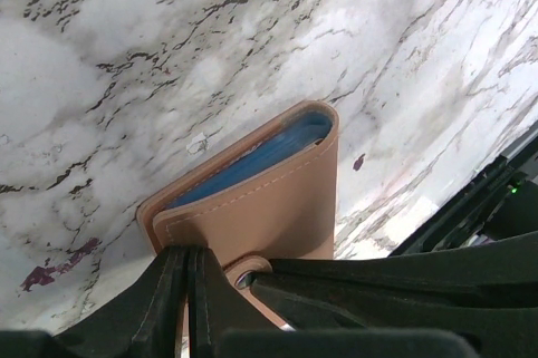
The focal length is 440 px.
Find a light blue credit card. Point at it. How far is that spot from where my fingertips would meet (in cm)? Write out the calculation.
Where the fingertips would meet: at (187, 257), depth ≈ 14.9 cm
Light blue credit card: at (258, 157), depth ≈ 14.5 cm
Ahead = object depth - fingertip depth = 14.5 - 14.9 = -0.4 cm
Right of the fingertips ≈ 2.4 cm
Down from the fingertips ≈ -3.3 cm
Distance = √(ahead² + right² + down²) = √((-0.4)² + 2.4² + (-3.3)²) = 4.1 cm
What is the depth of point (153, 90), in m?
0.115
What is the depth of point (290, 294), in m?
0.154
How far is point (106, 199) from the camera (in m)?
0.126
